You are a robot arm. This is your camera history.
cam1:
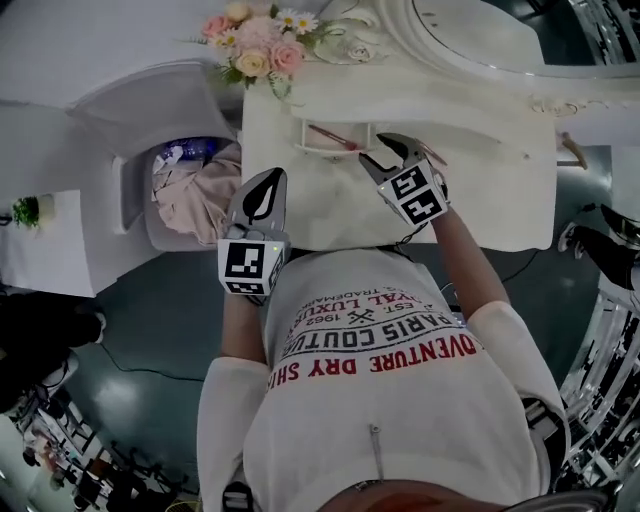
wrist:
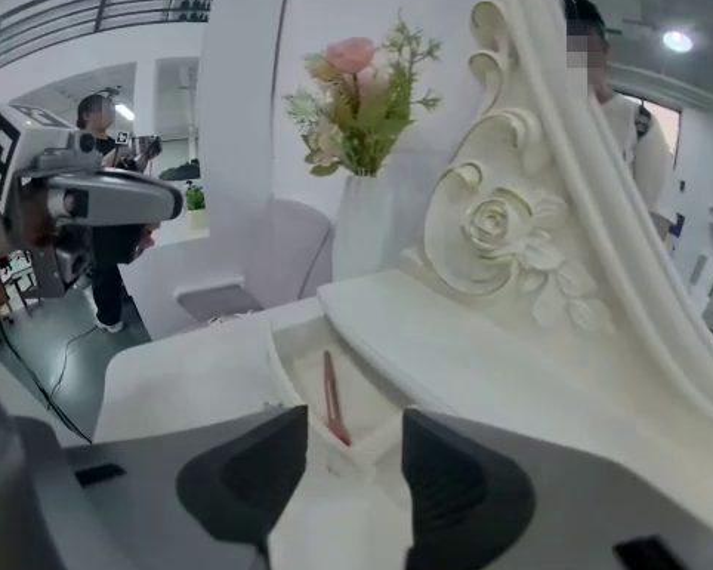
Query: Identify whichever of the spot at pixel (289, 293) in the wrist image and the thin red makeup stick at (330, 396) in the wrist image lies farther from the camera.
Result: the spot at pixel (289, 293) in the wrist image
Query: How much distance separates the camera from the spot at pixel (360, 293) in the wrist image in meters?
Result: approximately 0.25 m
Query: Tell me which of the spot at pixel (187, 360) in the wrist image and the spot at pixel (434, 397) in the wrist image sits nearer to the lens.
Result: the spot at pixel (434, 397) in the wrist image
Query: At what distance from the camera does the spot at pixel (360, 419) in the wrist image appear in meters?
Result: approximately 0.19 m
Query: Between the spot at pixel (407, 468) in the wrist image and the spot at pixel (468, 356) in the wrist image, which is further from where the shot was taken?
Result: the spot at pixel (468, 356) in the wrist image
